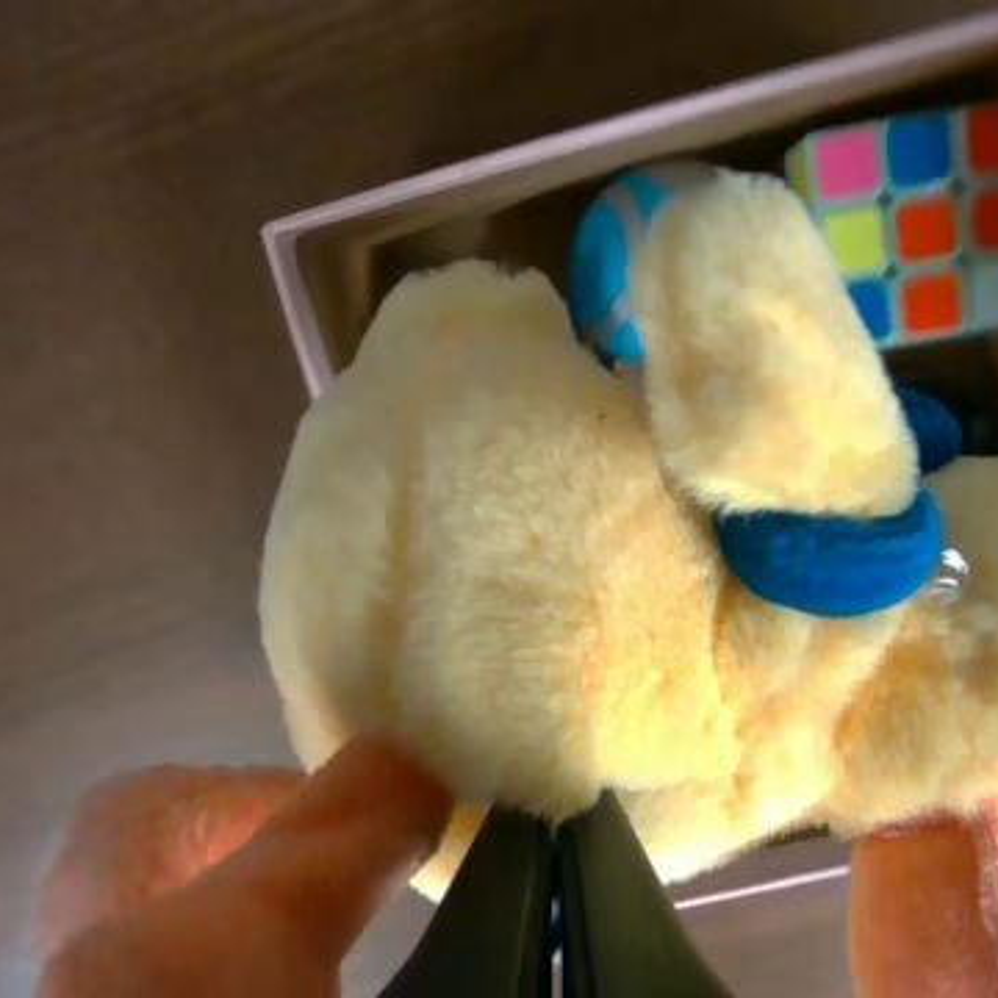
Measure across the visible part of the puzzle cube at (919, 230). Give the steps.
True size ~ 5.7 cm
Edge pixels: (903, 114), (935, 339)
Apparent size = sqrt((935 - 903)**2 + (339 - 114)**2) = 227 px
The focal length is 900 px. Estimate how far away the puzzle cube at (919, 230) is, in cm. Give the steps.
Distance from the camera = focal length * true size / apparent size = 900 * 5.7 / 227 = 22.6 cm
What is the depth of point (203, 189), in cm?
29.3
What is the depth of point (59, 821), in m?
0.350
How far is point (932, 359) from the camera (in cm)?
28.0
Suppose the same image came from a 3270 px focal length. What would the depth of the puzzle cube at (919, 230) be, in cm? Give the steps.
Distance from the camera = focal length * true size / apparent size = 3270 * 5.7 / 227 = 82.1 cm
